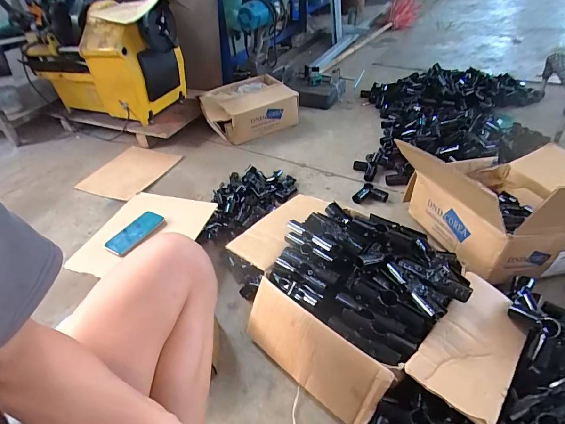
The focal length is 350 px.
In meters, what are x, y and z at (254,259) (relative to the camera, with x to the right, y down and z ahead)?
(-0.059, 0.102, 0.756)

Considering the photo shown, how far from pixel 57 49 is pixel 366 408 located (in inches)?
63.85

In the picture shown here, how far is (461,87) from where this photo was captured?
1503 millimetres

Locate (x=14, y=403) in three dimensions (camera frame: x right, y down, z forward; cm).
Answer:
(-26.5, 19.0, 34.8)

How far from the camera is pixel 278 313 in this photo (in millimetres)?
687

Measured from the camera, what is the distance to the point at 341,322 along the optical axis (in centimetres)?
63.5

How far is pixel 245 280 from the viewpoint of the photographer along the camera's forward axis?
0.877 m

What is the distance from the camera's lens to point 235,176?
1.224 metres

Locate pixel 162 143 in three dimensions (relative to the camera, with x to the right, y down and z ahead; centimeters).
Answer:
(-49.1, -27.9, 144.3)

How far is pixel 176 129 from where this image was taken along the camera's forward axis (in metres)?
1.456

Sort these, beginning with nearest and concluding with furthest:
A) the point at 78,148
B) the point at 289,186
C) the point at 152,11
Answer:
the point at 289,186, the point at 152,11, the point at 78,148

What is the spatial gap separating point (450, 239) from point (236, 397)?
2.051 feet

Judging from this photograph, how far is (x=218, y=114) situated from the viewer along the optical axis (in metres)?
1.423

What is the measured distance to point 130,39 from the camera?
1.306 meters

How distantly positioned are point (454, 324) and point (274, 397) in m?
0.355

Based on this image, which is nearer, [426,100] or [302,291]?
[302,291]

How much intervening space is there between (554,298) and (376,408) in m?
0.556

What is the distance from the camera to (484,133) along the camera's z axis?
116.2 cm

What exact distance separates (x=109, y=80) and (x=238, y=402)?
4.212 feet

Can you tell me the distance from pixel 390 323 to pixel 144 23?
4.372 feet

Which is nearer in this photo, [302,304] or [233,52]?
[302,304]

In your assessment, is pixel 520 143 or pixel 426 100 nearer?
pixel 520 143

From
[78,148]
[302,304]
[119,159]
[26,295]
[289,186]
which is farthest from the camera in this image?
[78,148]
